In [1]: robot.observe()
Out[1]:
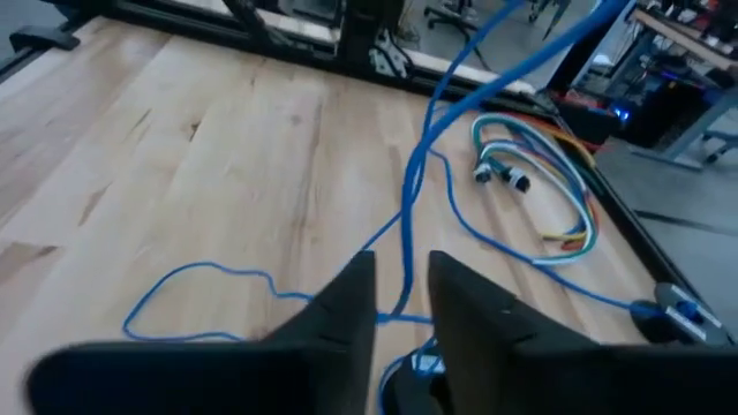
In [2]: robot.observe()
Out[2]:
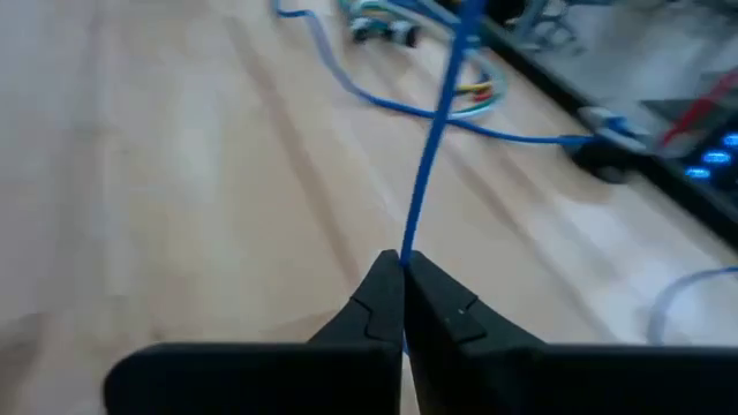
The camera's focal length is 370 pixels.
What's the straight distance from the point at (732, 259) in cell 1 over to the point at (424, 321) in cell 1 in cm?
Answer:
Around 259.2 centimeters.
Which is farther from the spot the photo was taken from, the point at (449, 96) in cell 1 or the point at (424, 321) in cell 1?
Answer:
The point at (449, 96) in cell 1.
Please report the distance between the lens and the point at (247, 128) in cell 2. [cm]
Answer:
Around 23.4 centimeters.
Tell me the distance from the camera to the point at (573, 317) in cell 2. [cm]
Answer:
Around 19.8 centimeters.
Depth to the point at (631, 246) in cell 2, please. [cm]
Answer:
Around 25.9 centimeters.
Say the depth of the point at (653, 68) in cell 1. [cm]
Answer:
Around 269.4 centimeters.
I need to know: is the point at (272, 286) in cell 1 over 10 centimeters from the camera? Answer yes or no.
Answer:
Yes.
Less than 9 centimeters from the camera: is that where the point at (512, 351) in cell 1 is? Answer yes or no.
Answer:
Yes.
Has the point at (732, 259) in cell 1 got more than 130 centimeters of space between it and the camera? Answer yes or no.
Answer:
Yes.
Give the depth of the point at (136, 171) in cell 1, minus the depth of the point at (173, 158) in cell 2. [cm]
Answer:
13.5 centimeters.
